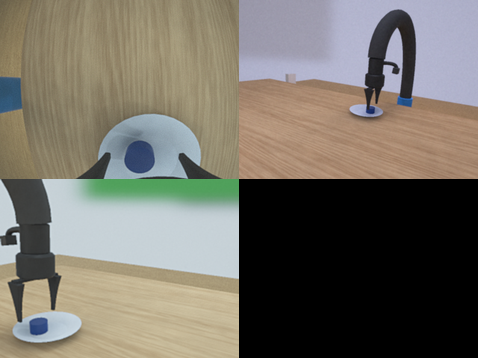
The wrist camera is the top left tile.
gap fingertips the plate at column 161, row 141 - 40 millimetres.
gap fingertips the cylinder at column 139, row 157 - 11 millimetres.
